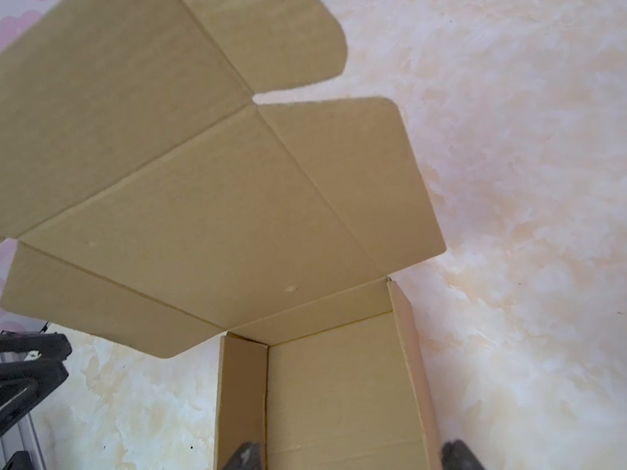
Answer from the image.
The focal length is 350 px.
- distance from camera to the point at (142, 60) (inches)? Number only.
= 4.3
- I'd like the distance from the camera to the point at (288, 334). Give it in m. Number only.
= 0.305
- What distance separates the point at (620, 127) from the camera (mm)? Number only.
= 256
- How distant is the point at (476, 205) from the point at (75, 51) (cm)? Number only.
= 27.5
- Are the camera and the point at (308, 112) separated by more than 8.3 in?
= Nope.
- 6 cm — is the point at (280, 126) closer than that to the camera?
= Nope.
